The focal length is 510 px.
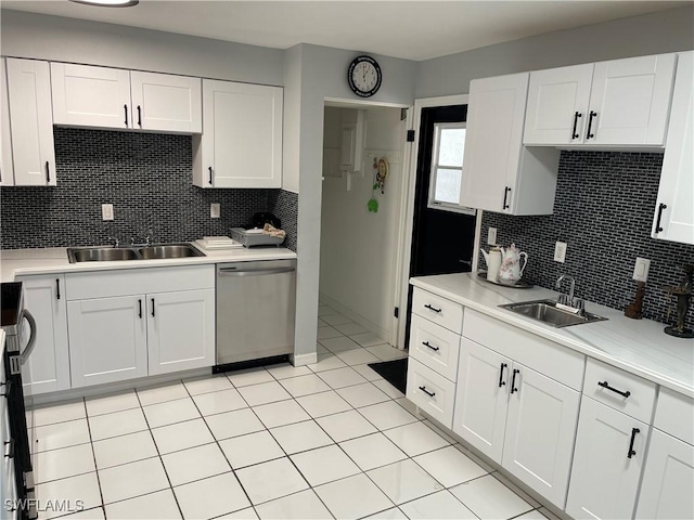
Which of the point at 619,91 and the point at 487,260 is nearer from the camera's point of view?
the point at 619,91

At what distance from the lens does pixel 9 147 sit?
306cm

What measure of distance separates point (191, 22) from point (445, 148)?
1.93m

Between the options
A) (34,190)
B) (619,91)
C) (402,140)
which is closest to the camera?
(619,91)

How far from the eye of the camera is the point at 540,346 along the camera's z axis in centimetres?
235

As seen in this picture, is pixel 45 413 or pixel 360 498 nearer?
pixel 360 498

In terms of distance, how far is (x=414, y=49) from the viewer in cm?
353

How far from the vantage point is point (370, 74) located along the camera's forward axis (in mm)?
3734

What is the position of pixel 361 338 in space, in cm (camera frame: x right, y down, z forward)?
(13, 71, 460)

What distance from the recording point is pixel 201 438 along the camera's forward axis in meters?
2.92

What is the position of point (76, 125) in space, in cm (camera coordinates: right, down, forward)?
(-171, -85, 324)

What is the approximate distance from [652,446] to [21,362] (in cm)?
245

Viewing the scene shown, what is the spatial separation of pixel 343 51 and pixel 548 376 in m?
2.56

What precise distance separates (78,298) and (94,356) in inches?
15.7

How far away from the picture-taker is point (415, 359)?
320cm

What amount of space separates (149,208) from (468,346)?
2520mm

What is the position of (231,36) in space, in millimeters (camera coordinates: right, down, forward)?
(-768, -1489, 3410)

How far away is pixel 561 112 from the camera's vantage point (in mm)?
2527

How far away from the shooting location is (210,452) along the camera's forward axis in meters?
2.79

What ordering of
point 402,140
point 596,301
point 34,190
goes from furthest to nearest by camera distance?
point 402,140
point 34,190
point 596,301

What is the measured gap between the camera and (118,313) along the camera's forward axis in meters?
3.28

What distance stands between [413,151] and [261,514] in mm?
2778

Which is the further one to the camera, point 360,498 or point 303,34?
point 303,34
